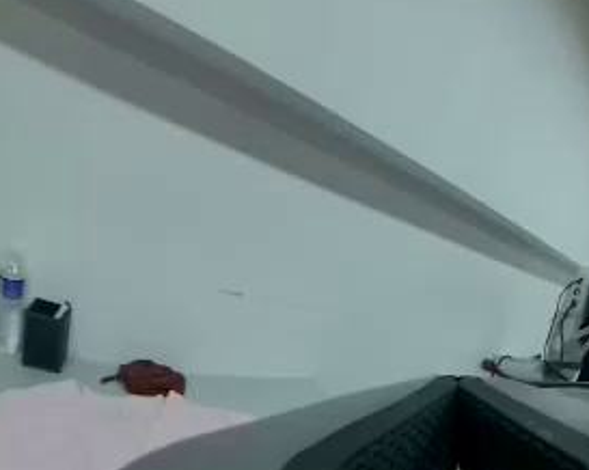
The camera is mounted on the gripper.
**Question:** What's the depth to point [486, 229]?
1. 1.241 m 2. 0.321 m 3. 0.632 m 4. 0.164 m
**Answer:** 1

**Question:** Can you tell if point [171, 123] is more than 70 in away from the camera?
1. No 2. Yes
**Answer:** 1

